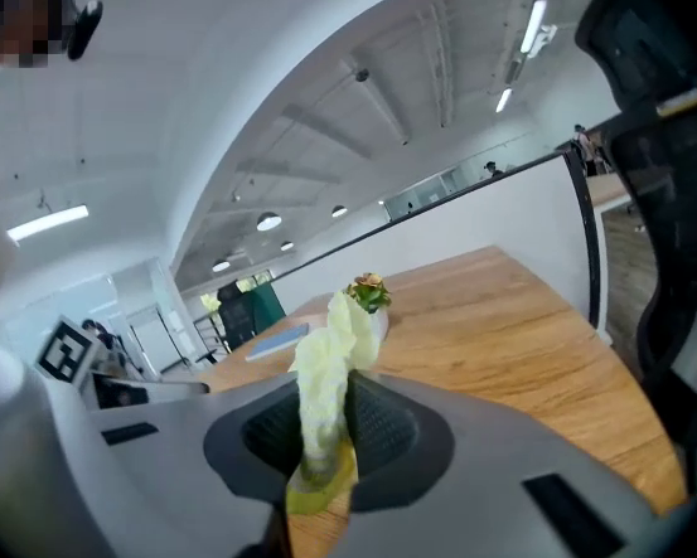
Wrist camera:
[INFO] cloth pixel: (325,364)
[INFO] nearest pick (point (182,223), point (492,260)): Point (492,260)
[INFO] distance between point (391,324) and point (454,328): 153 mm
